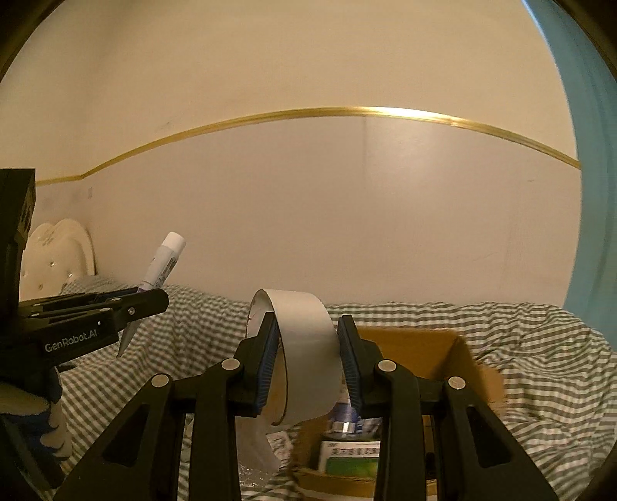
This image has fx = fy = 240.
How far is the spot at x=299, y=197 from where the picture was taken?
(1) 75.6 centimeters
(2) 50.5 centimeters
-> 2
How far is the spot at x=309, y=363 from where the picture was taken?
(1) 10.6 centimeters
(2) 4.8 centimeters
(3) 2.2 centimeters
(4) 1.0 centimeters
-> 1
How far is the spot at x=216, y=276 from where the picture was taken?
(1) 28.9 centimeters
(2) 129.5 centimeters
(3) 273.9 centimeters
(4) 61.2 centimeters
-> 4
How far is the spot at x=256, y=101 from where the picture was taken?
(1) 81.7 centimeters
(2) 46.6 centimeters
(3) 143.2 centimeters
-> 2
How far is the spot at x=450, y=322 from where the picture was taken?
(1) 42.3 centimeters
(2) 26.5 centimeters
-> 1
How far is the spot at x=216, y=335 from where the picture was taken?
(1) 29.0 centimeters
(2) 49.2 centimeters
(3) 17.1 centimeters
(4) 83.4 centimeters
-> 2
